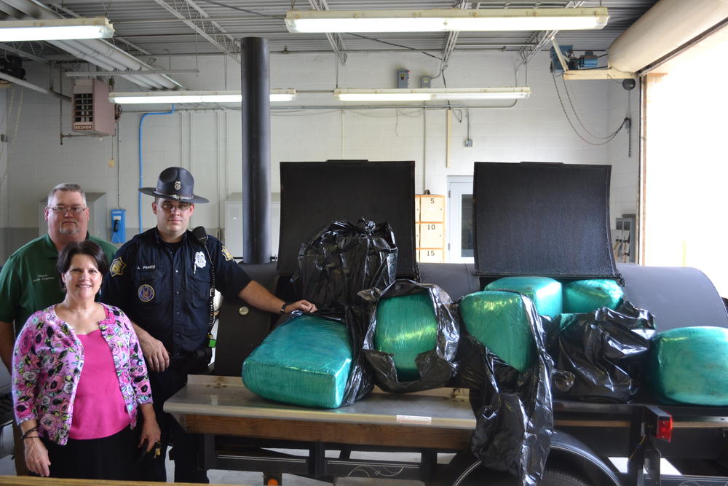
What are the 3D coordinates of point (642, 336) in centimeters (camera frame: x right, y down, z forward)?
(99, 33, 190)

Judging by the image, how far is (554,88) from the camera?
27.2 ft

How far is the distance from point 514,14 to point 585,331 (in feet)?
10.9

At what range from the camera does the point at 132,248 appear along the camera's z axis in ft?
7.69

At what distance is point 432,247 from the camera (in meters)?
8.05

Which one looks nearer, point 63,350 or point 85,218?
point 63,350

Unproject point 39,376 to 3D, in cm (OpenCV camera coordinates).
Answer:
(-117, 48, 192)

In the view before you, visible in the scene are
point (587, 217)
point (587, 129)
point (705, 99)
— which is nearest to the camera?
point (587, 217)

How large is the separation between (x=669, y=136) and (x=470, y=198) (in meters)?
2.87

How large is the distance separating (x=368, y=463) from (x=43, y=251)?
1811 mm

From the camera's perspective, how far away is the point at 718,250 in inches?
227

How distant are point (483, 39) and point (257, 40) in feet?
18.6

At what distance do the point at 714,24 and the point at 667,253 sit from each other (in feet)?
9.02

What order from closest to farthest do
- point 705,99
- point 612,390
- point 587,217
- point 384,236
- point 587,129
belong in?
point 612,390 → point 384,236 → point 587,217 → point 705,99 → point 587,129

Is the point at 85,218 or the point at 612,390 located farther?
the point at 85,218

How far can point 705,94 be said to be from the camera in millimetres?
6094

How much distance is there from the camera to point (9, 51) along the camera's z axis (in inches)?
310

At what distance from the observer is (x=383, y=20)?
443 centimetres

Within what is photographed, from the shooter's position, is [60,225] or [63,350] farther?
[60,225]

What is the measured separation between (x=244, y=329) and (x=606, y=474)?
1.55m

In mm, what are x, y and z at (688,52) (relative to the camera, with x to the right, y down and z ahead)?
(3378, -1979, 5555)

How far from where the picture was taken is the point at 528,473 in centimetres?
167

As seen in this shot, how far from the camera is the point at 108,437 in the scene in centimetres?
198
